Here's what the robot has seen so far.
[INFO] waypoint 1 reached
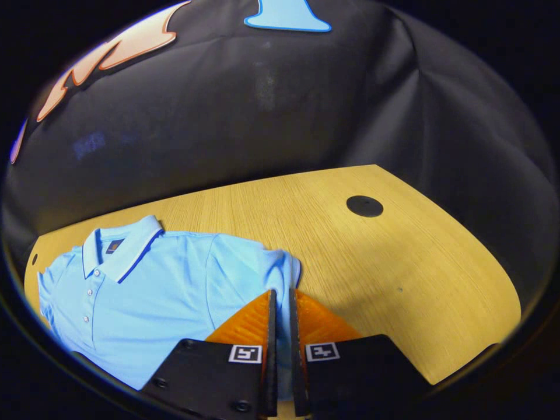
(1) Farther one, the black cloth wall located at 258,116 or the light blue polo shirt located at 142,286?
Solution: The more distant is the black cloth wall.
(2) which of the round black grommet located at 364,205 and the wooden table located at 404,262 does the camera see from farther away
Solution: The more distant is the round black grommet.
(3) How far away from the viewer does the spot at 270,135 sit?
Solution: About 0.300 m from the camera.
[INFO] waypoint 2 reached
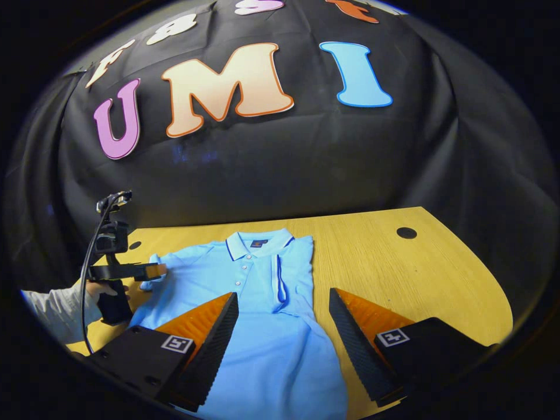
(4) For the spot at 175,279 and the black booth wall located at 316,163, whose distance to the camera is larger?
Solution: It's the black booth wall located at 316,163.
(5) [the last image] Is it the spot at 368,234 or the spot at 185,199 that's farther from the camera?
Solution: That's the spot at 185,199.
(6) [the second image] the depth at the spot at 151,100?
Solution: Its depth is about 0.341 m.
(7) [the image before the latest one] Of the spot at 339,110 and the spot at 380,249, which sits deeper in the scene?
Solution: The spot at 339,110 sits farther back.
